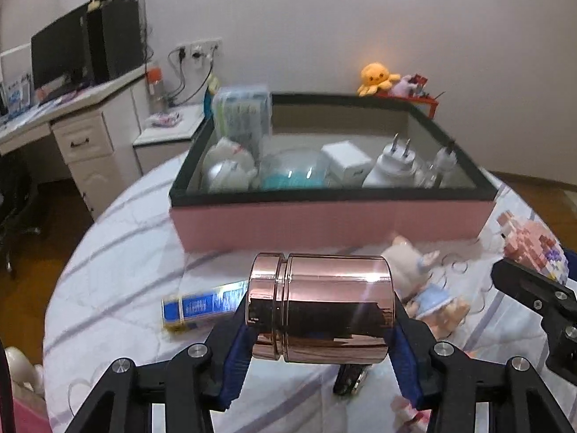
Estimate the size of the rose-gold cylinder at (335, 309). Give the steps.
True size ≈ 5.1 cm
Endpoints: (247, 306), (394, 311)
Size in pixels = sqrt((394 - 247)^2 + (311 - 306)^2) = 147 px
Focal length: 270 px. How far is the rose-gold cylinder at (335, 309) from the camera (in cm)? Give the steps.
Depth = focal length * true size / size in pixels = 270 * 5.1 / 147 = 9.4 cm
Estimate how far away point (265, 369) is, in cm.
14.3
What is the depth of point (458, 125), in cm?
141.9
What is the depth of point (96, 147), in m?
0.74
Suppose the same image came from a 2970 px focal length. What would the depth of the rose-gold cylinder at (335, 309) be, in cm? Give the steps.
Depth = focal length * true size / size in pixels = 2970 * 5.1 / 147 = 103.0 cm
